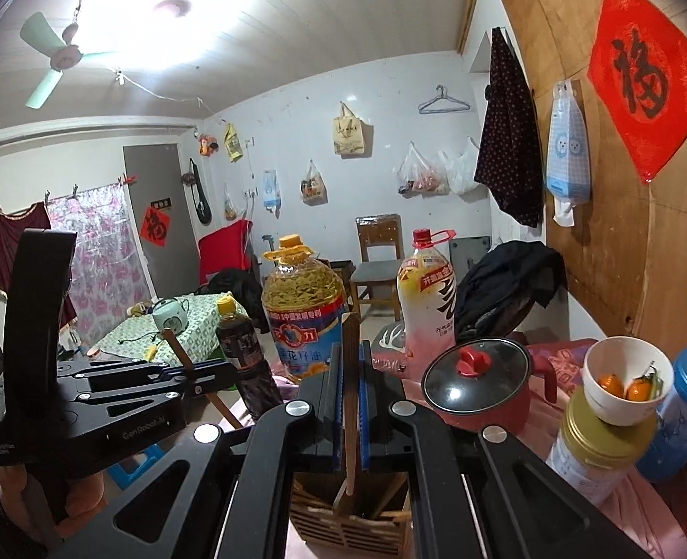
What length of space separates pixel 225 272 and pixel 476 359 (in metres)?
2.48

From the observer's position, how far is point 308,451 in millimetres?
71

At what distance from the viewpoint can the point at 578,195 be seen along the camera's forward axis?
0.57 meters

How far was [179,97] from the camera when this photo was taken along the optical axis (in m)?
1.81

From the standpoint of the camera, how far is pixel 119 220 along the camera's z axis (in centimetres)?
197.3

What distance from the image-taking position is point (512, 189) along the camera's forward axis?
0.95m

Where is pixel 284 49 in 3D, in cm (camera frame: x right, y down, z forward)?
(-42.6, -161.1, 155.3)

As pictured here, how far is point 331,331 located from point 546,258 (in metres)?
0.77

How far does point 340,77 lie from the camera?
6.876ft

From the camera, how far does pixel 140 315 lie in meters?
1.94

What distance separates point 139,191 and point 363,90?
2257mm

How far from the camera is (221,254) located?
270.0cm

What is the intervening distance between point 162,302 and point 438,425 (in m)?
1.90

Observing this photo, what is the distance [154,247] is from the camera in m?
2.40

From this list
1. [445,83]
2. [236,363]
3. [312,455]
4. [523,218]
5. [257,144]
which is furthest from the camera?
[257,144]

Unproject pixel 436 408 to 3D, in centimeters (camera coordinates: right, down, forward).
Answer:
(12.6, 17.8, 35.9)

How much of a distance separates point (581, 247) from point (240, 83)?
2582 millimetres

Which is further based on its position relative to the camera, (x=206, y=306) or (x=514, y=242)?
(x=206, y=306)

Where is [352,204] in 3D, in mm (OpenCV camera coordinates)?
(75, -657, 2495)

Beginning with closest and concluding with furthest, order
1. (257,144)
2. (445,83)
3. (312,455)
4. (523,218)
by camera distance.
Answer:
(312,455), (523,218), (445,83), (257,144)

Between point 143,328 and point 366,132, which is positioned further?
point 366,132

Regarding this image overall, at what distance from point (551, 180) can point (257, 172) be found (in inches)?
100.35

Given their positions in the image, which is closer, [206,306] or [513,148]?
[513,148]
